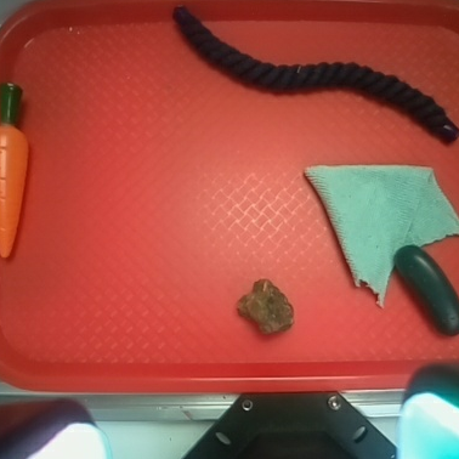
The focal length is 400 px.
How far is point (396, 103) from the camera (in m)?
0.302
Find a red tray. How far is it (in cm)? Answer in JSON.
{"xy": [131, 368], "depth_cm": 28.4}
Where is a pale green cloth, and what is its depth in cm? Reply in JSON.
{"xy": [383, 216], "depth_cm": 28.8}
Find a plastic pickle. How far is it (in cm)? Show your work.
Location: (432, 289)
Endpoints: (417, 300), (447, 278)
Size in pixels = sqrt((447 - 417)^2 + (300 - 278)^2) = 37 px
Physical size ≈ 2.6 cm
Depth = focal length * physical size / size in pixels = 400 * 2.6 / 37 = 28.1 cm
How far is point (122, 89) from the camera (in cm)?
30.4
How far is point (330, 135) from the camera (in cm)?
30.2
